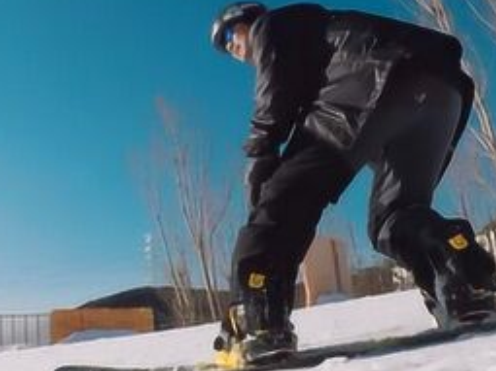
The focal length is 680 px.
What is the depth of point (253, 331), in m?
1.667
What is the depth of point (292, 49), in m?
1.788
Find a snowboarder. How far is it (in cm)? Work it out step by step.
Location: (323, 150)
Opposite edges: (292, 348), (335, 10)
Size in the image = sqrt((335 - 292)^2 + (348 - 10)^2) = 341 px
Real size: about 88.5 cm
Distance from the camera = focal length * real size / size in the image = 680 * 88.5 / 341 = 176.5 cm
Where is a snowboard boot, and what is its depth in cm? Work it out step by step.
Location: (461, 276)
Opposite edges: (446, 220), (471, 323)
Size in the image = sqrt((471 - 446)^2 + (323 - 220)^2) = 106 px
Real size: about 25.7 cm
Distance from the camera = focal length * real size / size in the image = 680 * 25.7 / 106 = 164.9 cm
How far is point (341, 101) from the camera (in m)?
1.763
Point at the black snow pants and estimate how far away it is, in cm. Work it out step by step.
Location: (331, 171)
Opposite edges: (232, 280), (471, 96)
Size in the image = sqrt((471 - 232)^2 + (280 - 96)^2) = 302 px
Real size: about 78.6 cm
Distance from the camera = focal length * real size / size in the image = 680 * 78.6 / 302 = 177.0 cm
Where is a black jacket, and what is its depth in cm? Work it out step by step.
Location: (337, 70)
Opposite edges: (257, 88), (460, 45)
Size in the image = sqrt((460 - 257)^2 + (88 - 45)^2) = 208 px
Real size: about 54.1 cm
Distance from the camera = focal length * real size / size in the image = 680 * 54.1 / 208 = 176.9 cm
